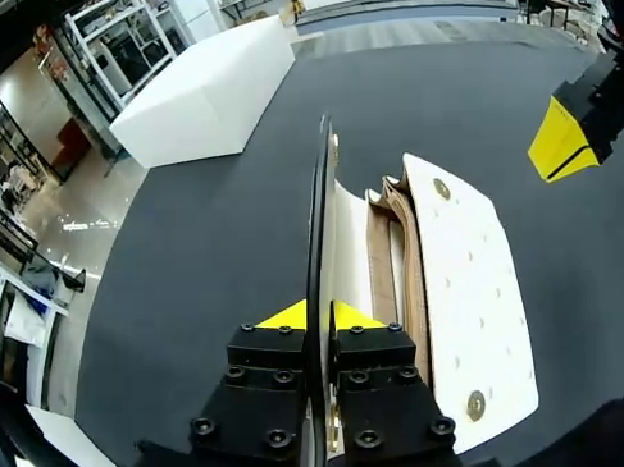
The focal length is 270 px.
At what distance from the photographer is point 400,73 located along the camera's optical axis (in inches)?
18.32

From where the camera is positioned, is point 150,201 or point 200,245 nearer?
point 200,245

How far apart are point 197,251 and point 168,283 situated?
0.067 m

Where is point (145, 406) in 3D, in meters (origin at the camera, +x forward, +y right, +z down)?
(0.255, -0.221, 0.237)

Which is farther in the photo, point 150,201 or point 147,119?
point 150,201

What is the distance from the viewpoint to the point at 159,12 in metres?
2.447

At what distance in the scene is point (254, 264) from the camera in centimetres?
32.7

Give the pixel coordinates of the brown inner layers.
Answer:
(411, 273)

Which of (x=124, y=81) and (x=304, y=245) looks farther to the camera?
(x=124, y=81)

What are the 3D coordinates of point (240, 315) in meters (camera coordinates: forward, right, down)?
(0.296, -0.082, 0.095)

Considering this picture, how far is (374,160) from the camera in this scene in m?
0.358

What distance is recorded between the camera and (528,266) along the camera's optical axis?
219 mm

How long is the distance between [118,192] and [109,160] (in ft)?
3.427

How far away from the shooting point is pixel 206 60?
1.414 feet

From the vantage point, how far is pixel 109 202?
2268 mm

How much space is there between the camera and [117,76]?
6.680 feet

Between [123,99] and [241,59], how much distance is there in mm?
2832

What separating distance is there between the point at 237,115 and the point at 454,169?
360 mm
